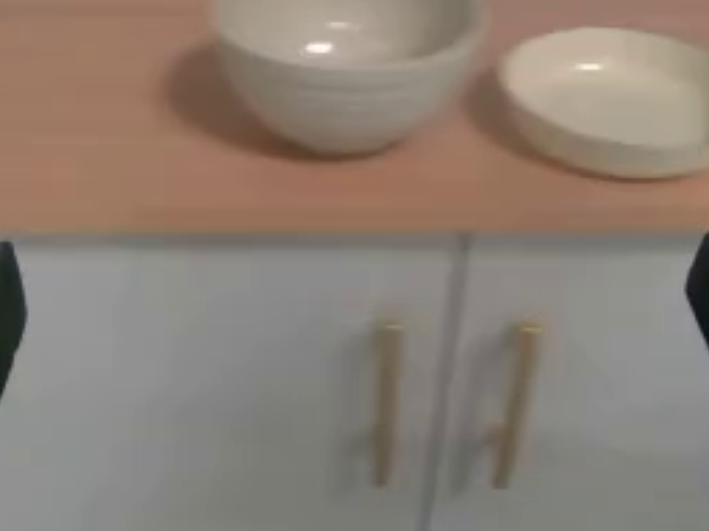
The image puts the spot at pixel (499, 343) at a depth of 52.8 cm.
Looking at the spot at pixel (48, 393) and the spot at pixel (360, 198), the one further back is the spot at pixel (48, 393).
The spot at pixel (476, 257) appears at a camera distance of 48.5 cm.
